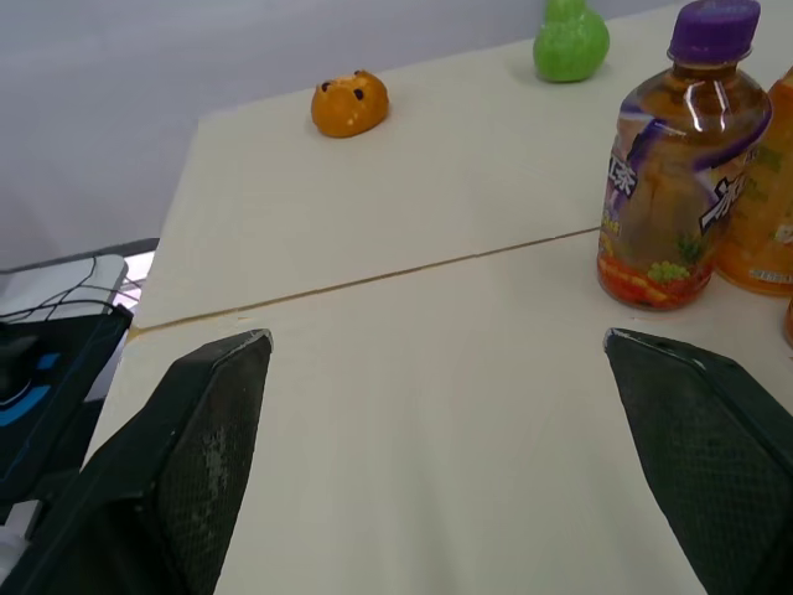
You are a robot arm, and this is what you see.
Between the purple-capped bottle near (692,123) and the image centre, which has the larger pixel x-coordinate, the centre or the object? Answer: the object
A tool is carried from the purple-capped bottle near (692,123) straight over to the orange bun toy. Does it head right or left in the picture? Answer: left
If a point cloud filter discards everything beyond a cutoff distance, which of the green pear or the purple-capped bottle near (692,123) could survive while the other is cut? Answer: the purple-capped bottle
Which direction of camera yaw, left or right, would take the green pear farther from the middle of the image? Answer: left
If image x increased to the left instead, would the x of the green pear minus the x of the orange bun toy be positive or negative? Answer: negative
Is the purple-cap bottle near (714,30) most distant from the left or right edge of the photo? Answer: left
